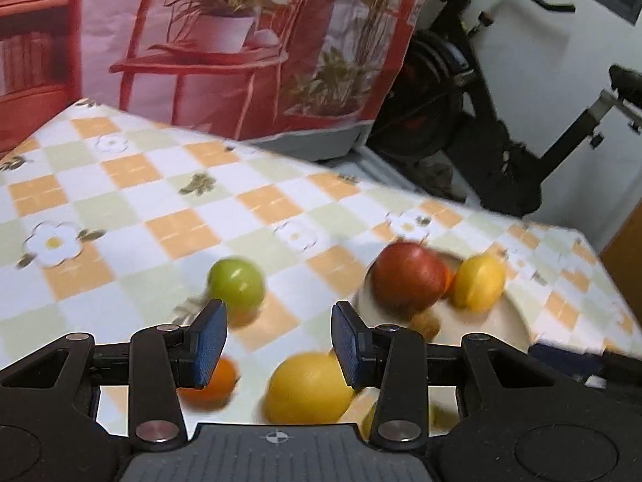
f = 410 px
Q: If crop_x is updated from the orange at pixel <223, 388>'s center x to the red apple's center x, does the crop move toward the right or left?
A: right
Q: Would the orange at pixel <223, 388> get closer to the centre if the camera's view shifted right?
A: no
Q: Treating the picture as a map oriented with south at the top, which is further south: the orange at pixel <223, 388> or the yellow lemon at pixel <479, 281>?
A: the yellow lemon
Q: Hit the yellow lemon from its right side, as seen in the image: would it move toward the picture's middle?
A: yes
